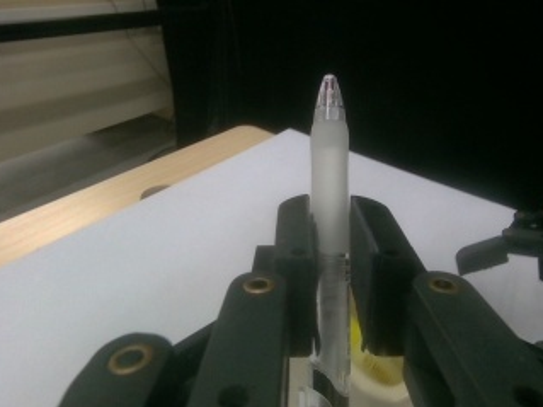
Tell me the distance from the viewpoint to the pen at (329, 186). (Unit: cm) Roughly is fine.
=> ~9 cm
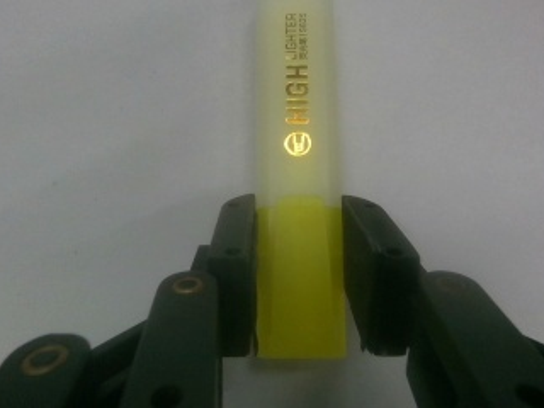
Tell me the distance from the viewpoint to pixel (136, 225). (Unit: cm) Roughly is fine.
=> ~11 cm
